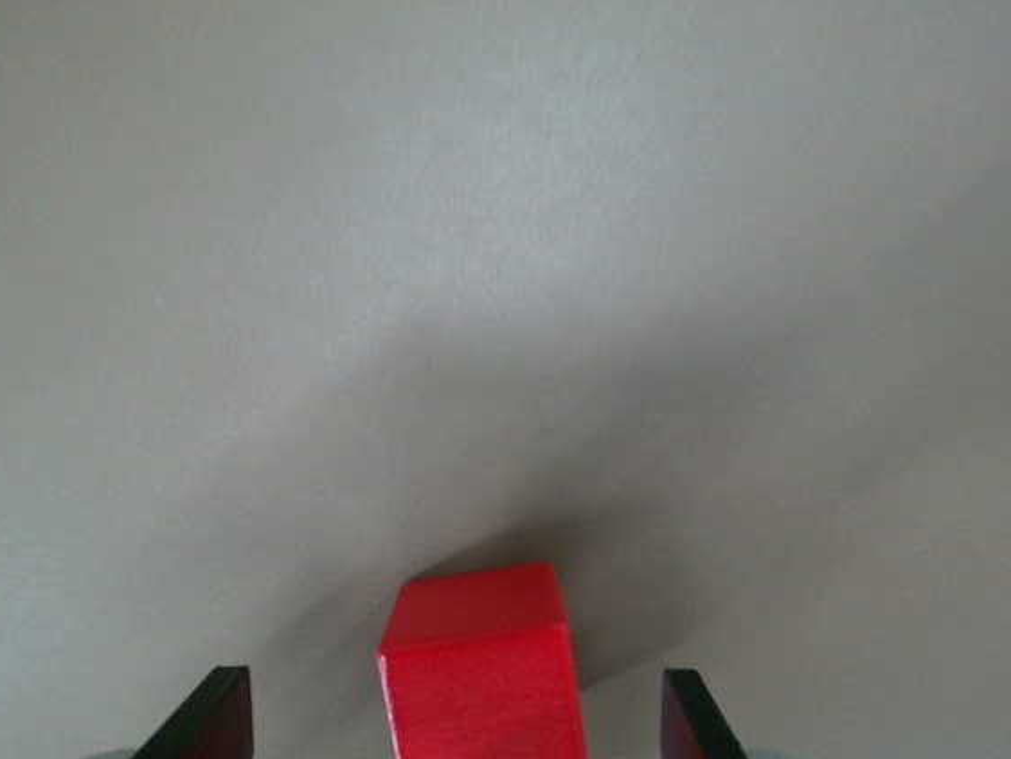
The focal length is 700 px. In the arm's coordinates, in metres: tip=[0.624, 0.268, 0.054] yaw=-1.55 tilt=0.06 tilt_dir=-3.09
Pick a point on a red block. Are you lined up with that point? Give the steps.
Red block: at (483, 711)
Spot straight below the gripper: (459, 679)
Error right in the picture ≈ 0.006 m
Error up in the picture ≈ -0.008 m
Picture right, in the arm's axes = (cos(yaw), sin(yaw)) = (cos(-1.55), sin(-1.55)) = (0.021, -1.000)
Picture up, in the arm's axes = (-sin(yaw), cos(yaw)) = (1.000, 0.021)
Move = error right × picture right + error up × picture up = 0.006 × (0.021, -1.000) + (-0.008) × (1.000, 0.021) = (-0.008, -0.006) m
Target = tip + move = (0.624, 0.268) + (-0.008, -0.006) = (0.616, 0.262) m
Length of the move = √((-0.008)² + (-0.006)²) = 0.010 m
Lined up (within 0.02 m)? 0.010 < 0.02, so yes
